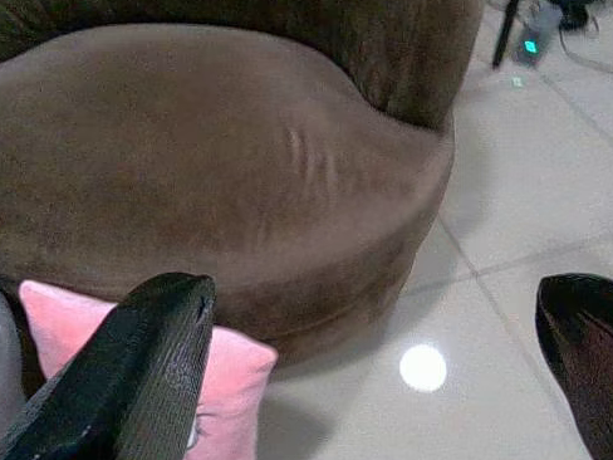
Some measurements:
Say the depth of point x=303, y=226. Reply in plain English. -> In this image, the depth of point x=303, y=226 is roughly 59 centimeters.
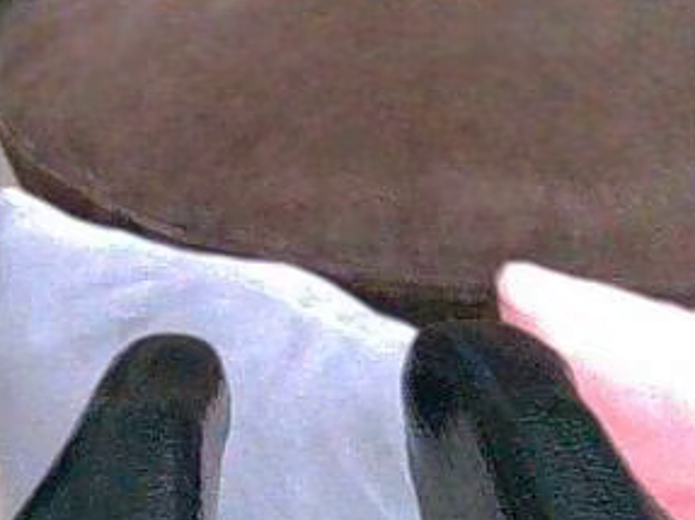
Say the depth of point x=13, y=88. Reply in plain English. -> In this image, the depth of point x=13, y=88 is roughly 57 centimeters.
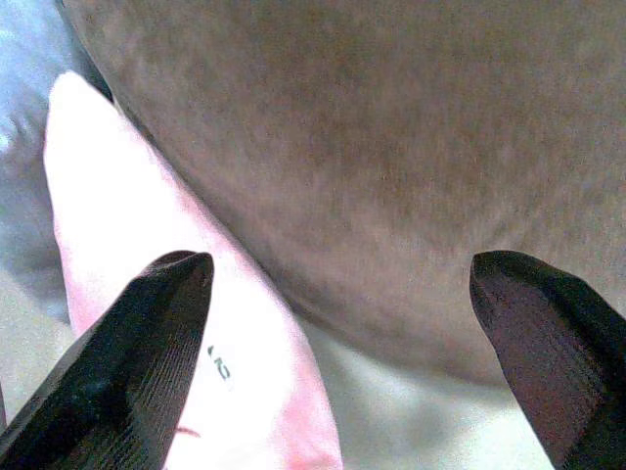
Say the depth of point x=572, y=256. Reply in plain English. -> In this image, the depth of point x=572, y=256 is roughly 18 centimeters.
